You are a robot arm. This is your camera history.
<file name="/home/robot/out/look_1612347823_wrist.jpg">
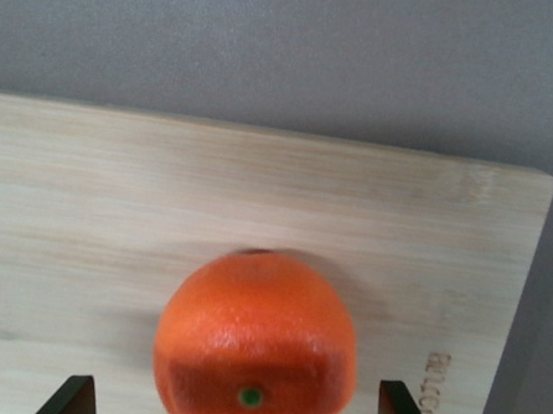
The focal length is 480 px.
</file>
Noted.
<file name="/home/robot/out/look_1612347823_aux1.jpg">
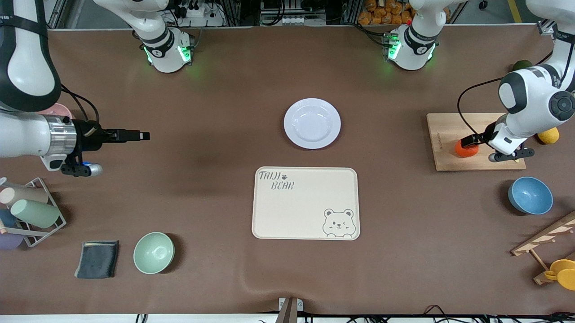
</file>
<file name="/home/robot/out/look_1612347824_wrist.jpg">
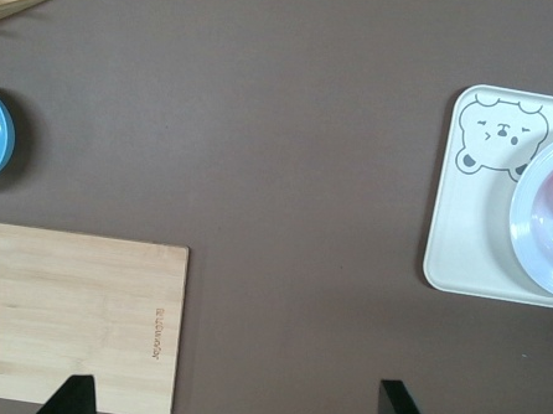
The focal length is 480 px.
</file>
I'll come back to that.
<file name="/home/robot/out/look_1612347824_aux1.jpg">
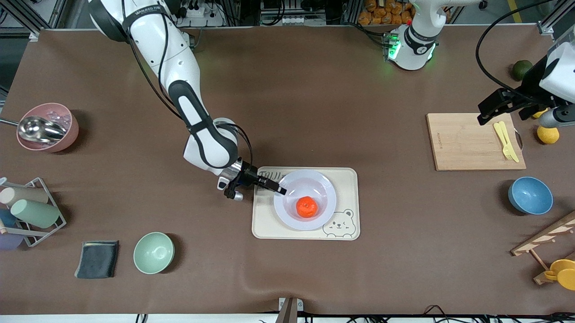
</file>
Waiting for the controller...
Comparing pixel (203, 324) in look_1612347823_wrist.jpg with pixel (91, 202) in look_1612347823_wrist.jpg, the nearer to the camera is pixel (203, 324) in look_1612347823_wrist.jpg.
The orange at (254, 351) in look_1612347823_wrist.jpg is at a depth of 155 mm.
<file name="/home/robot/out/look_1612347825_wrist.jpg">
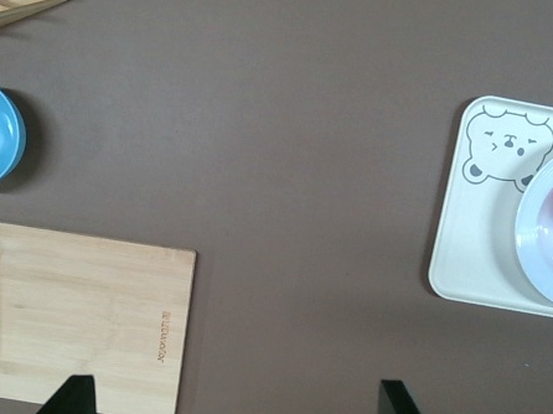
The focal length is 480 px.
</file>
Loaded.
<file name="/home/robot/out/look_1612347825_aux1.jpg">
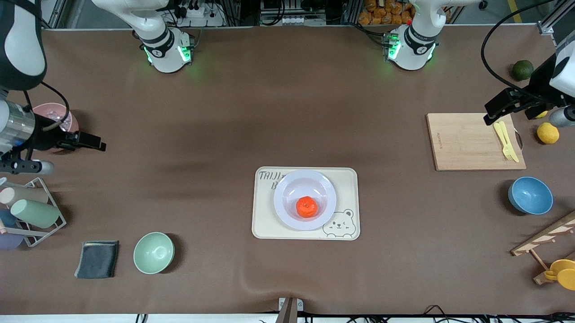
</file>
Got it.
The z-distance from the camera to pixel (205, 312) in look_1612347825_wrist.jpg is 640 mm.
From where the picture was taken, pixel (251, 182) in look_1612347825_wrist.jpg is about 630 mm away.
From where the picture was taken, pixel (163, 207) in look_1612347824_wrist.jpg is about 627 mm away.
